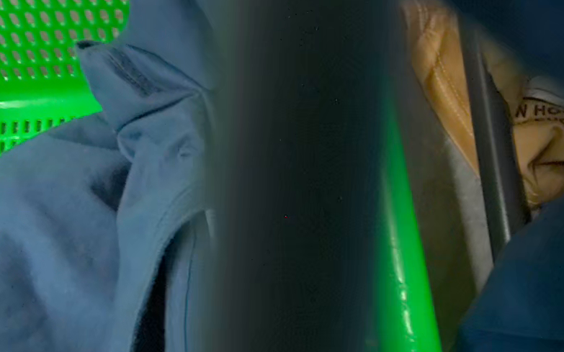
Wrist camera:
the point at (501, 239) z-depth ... 271 millimetres
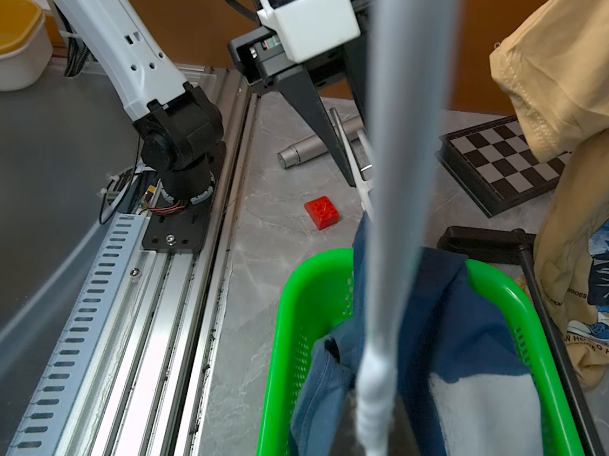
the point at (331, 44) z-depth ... 198 millimetres
